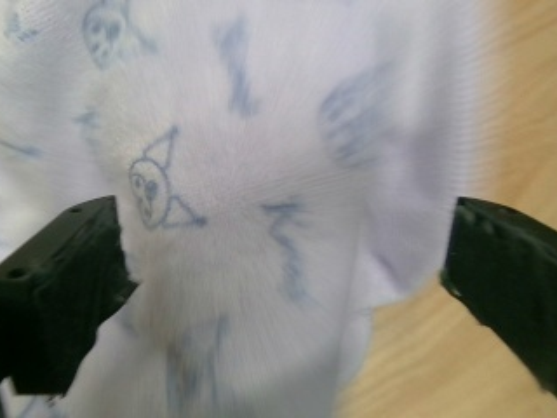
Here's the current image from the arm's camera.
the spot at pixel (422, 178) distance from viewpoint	20.8 cm
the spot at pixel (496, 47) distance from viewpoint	22.8 cm
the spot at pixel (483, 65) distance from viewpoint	22.4 cm
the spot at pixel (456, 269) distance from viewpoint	9.8 cm
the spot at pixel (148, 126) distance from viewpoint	15.7 cm
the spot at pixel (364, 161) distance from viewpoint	19.5 cm
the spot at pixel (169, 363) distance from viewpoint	16.0 cm
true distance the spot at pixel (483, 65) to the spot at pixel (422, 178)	7.8 cm
